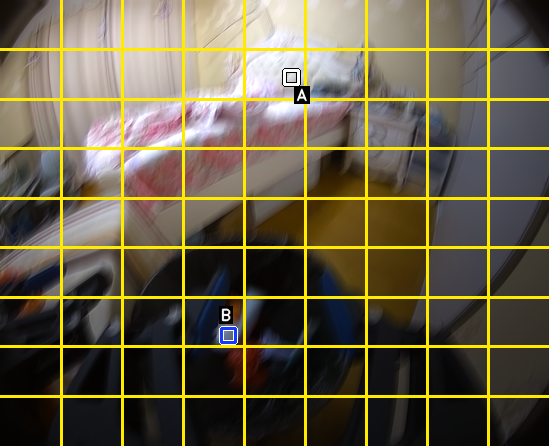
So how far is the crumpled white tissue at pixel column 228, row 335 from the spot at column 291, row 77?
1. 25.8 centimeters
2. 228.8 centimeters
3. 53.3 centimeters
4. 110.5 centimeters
2.
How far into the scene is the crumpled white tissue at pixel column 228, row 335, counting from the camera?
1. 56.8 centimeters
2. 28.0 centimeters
2.
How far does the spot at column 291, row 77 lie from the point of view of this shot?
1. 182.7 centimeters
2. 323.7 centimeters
1.
